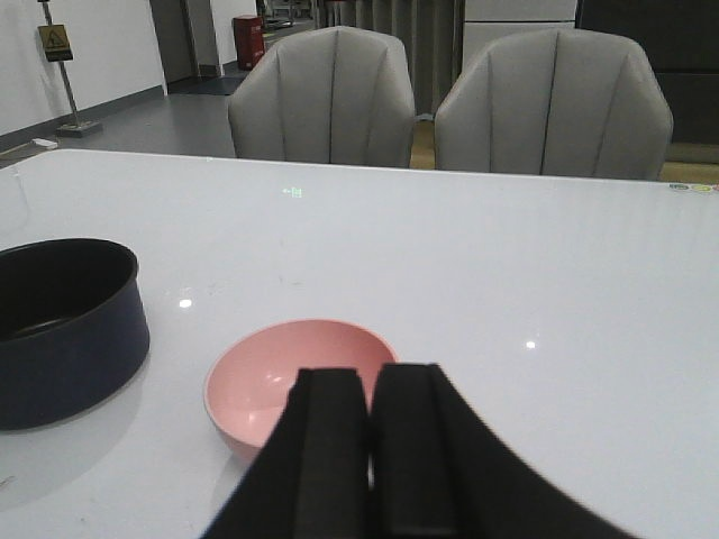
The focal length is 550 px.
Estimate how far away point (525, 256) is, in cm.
64.9
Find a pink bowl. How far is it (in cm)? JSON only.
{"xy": [248, 384], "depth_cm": 41.0}
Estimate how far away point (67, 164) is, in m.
1.017
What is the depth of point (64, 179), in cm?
94.2
